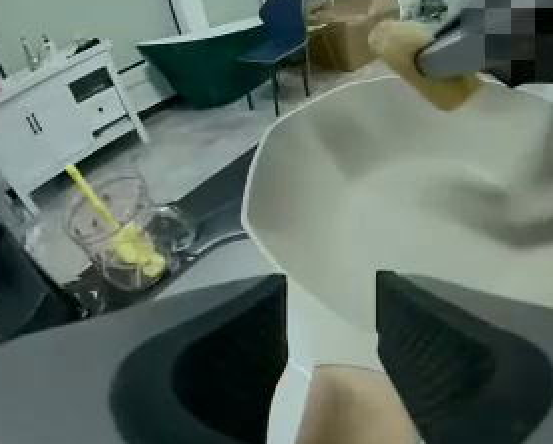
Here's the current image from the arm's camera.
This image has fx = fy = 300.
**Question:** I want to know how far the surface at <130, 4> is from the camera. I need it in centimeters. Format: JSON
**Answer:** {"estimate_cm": 210.2}

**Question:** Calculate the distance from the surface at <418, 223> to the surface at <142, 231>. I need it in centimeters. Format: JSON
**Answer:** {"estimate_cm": 27.0}

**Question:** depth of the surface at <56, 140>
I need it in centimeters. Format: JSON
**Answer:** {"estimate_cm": 182.5}

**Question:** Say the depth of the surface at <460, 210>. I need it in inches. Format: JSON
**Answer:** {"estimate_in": 10.5}

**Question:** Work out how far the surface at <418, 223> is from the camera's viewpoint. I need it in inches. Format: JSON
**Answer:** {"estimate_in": 10.8}

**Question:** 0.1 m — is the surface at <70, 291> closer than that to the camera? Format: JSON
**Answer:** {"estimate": false}

